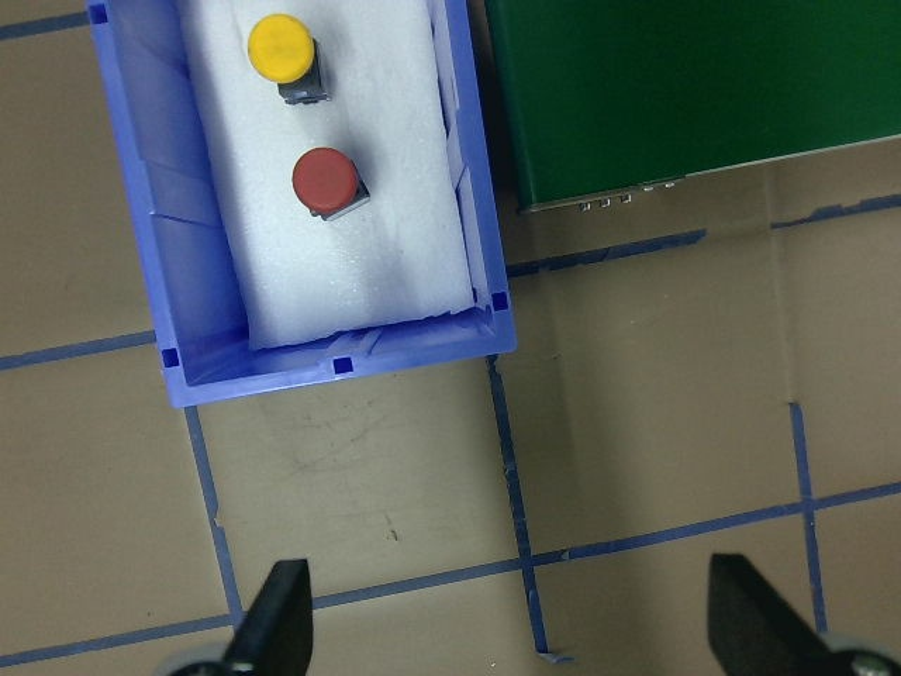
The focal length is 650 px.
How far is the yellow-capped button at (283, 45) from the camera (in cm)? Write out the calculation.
Real size ≈ 3.9 cm
Opposite edges: (257, 72), (304, 25)
Apparent size = sqrt((304 - 257)^2 + (72 - 25)^2) = 66 px
Distance from the camera = focal length * real size / apparent size = 650 * 3.9 / 66 = 38.4 cm
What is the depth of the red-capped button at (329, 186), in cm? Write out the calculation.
Real size ≈ 4.0 cm
Opposite edges: (306, 152), (344, 208)
Apparent size = sqrt((344 - 306)^2 + (208 - 152)^2) = 68 px
Distance from the camera = focal length * real size / apparent size = 650 * 4.0 / 68 = 38.2 cm
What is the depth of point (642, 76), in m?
0.431
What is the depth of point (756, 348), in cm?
52.9
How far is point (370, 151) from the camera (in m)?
0.467
